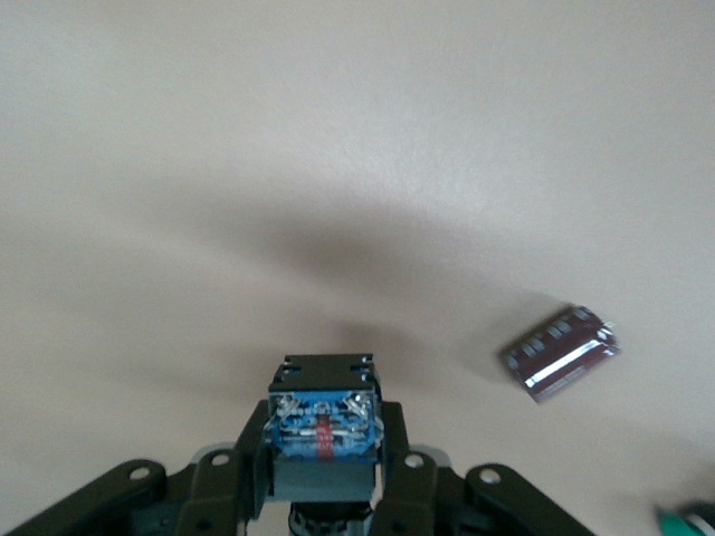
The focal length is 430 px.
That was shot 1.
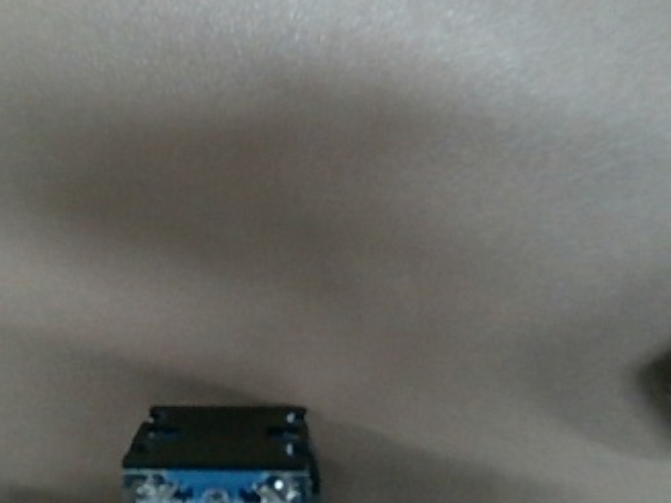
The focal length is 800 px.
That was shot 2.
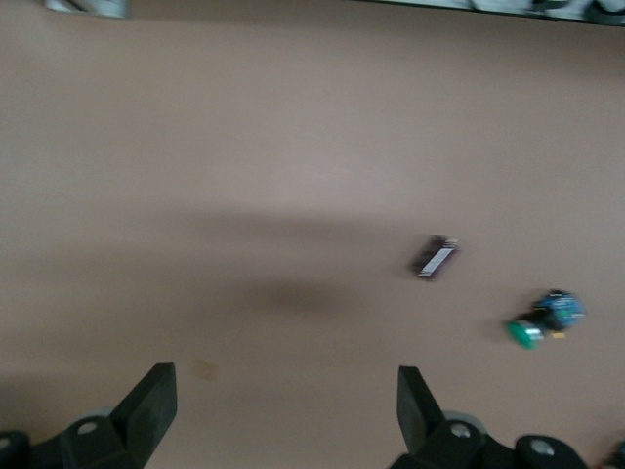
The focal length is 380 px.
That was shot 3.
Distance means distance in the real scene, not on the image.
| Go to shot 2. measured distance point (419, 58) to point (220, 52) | 36 mm. |
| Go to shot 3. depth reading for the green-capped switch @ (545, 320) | 446 mm. |
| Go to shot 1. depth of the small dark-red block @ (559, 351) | 222 mm. |
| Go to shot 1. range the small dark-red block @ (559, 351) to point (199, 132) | 222 mm. |
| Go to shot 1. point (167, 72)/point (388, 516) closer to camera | Point (388, 516). |
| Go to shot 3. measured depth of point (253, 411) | 484 mm. |
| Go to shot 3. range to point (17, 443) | 113 mm. |
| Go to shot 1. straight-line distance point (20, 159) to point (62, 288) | 75 mm. |
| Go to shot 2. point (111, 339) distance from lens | 155 mm. |
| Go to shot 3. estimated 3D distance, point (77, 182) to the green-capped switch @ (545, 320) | 587 mm. |
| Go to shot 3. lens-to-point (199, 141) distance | 448 mm. |
